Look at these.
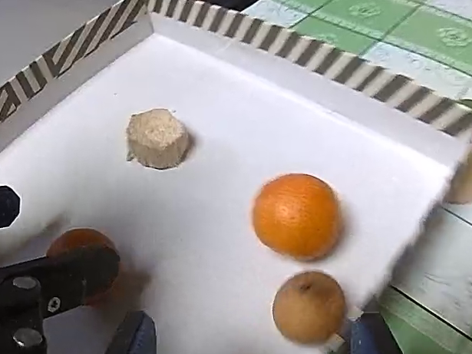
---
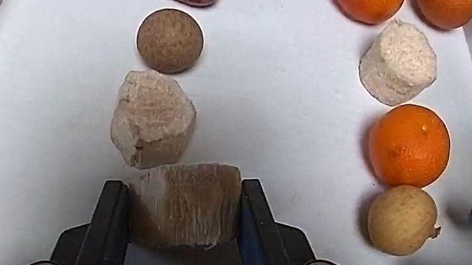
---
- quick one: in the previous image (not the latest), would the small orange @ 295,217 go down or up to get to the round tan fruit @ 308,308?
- Down.
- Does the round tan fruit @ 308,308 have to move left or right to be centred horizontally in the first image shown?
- Left.
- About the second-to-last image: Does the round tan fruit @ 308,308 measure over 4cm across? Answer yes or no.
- No.
